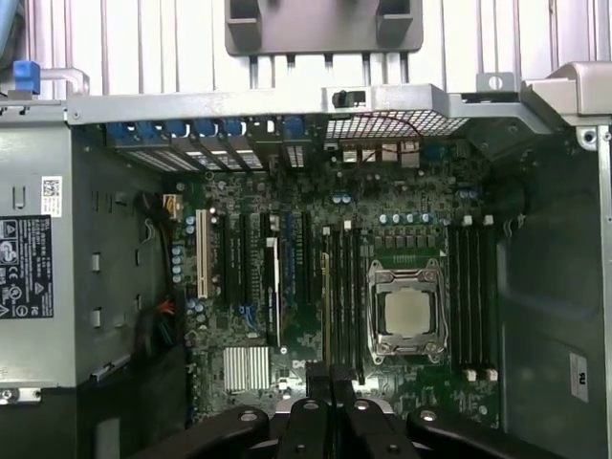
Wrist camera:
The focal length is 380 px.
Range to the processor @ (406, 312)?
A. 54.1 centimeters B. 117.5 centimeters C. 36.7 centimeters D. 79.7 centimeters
C. 36.7 centimeters
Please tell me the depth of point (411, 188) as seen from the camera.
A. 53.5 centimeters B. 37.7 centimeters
B. 37.7 centimeters
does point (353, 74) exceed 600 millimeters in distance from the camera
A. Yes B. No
B. No
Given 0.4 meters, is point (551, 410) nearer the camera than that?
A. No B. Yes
B. Yes
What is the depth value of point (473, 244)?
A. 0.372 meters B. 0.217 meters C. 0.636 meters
A. 0.372 meters
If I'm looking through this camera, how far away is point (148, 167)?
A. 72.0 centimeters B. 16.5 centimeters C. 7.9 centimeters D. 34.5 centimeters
D. 34.5 centimeters
